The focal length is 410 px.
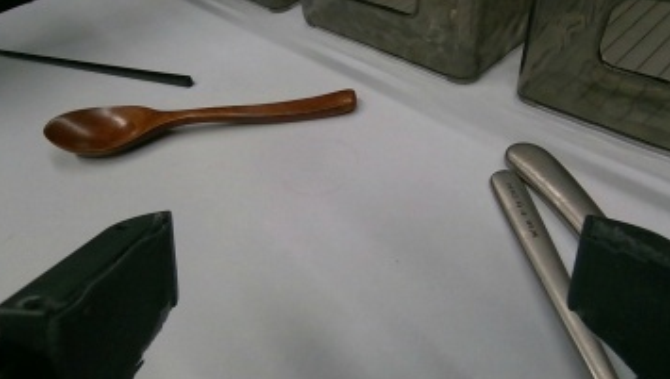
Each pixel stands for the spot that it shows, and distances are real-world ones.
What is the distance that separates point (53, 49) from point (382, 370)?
39.8 centimetres

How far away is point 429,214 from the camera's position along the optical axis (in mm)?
174

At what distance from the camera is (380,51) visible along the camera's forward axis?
266 mm

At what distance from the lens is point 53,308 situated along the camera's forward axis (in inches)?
2.14

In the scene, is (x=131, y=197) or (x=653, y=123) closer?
(x=653, y=123)

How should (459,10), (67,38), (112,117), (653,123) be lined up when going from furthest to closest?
(67,38)
(112,117)
(459,10)
(653,123)

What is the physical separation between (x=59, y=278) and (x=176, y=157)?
175mm

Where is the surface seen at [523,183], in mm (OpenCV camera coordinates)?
(80, -2, 175)

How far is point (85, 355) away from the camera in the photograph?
0.059 metres

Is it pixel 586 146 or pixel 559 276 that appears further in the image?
pixel 586 146

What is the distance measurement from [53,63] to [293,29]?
0.208 m

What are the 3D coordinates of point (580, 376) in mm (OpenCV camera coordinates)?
(74, 57, 124)

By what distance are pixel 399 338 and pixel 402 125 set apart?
0.370 ft

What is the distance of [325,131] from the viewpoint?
0.726 ft

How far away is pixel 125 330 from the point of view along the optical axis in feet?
0.228

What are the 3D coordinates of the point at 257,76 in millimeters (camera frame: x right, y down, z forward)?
(-51, -75, 272)

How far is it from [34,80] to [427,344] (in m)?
0.363

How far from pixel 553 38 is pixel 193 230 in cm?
18.3

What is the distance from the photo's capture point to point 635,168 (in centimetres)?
17.1

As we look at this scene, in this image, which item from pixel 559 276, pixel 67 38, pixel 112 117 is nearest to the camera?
pixel 559 276

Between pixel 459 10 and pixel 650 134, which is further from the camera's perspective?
pixel 459 10

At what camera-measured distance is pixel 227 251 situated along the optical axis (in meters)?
0.178

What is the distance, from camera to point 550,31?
0.180m
